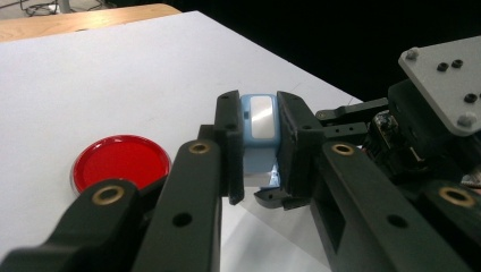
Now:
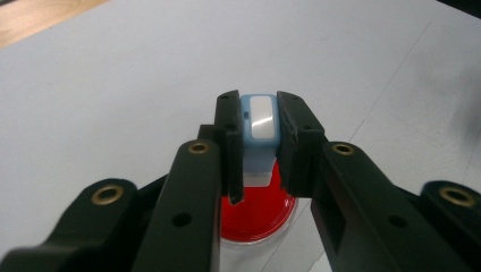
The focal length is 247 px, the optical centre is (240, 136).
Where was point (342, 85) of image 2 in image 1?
hidden
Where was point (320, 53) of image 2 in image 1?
[214, 92]
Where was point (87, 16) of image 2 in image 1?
[15, 43]
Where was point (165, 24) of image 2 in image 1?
[88, 59]
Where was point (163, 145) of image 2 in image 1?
[62, 140]
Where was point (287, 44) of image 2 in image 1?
[189, 84]
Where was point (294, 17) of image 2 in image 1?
[199, 68]
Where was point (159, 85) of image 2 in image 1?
[71, 99]
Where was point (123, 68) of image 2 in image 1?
[39, 83]
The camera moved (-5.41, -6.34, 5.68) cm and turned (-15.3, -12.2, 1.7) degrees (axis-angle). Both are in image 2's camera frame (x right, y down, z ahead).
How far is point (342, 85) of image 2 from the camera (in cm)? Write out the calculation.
In image 1: hidden, so can't triangulate
Depth by eye ≈ 24.5 cm
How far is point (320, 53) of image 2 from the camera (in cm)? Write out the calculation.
In image 1: (214, 92)
Lens distortion: small
Corrected for the turn = (214, 92) rotated by (15.3, 12.2, -1.7) degrees = (265, 19)
Disparity in x = 265 − 320 = -55 px
Pixels from centre = 265 − 240 = 25 px
Depth = (focal length × move right − pixels from centre × move ahead) / disparity = (247 × (-5.41) − 25 × 5.68) / (-55) = (-1336.27 − 142) / (-55) = -1478.27 / (-55) = 26.9 cm
